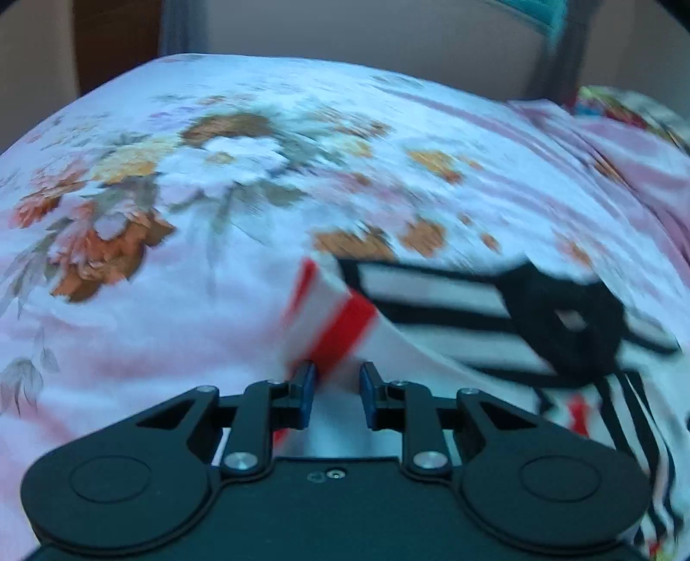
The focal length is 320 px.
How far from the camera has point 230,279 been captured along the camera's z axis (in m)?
0.205

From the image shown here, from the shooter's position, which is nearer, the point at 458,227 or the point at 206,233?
the point at 206,233

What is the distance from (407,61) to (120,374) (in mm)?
1657

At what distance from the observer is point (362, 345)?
0.152 metres

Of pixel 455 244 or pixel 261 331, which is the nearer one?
pixel 261 331

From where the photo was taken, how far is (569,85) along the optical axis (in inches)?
40.20

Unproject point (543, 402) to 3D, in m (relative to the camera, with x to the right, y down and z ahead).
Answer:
(0.133, 0.071, 0.168)

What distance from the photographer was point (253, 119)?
1.268ft

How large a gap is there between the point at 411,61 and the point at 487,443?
1.673 m

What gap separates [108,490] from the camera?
4.2 cm

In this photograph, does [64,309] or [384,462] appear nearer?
[384,462]

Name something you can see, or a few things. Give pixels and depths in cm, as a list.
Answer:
- striped sweater (453,345): 19.2 cm

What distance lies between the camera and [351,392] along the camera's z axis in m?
0.151

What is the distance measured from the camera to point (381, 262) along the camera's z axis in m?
0.215

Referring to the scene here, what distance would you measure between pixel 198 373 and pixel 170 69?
861 millimetres

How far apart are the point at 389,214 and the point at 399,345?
0.500 feet

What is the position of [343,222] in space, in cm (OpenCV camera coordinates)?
(0.5, -5.6, 25.5)

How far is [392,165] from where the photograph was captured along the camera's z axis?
337 mm
